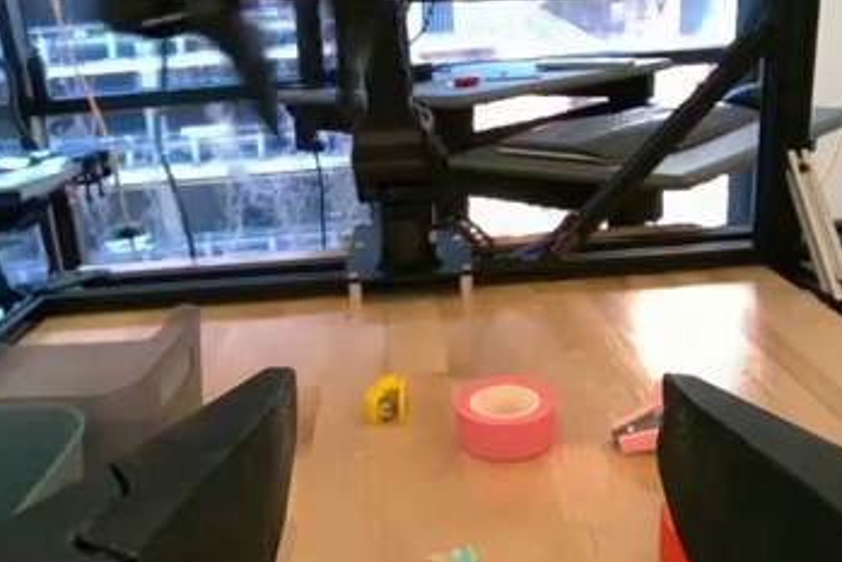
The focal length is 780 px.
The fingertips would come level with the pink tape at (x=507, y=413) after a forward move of 33.1 cm.
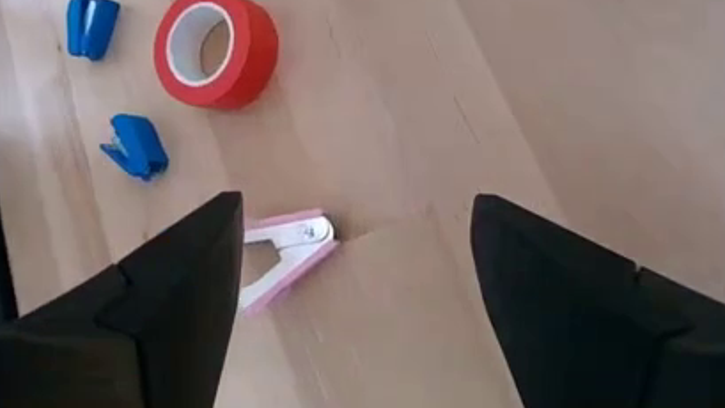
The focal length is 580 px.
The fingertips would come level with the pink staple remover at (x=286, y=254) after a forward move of 13.0 cm.
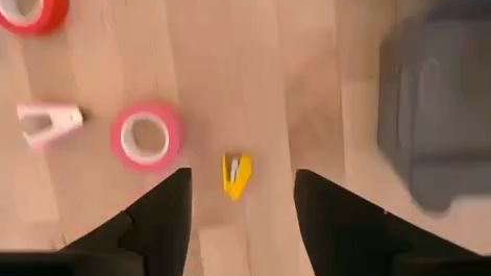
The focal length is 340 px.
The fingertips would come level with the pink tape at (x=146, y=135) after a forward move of 19.8 cm.
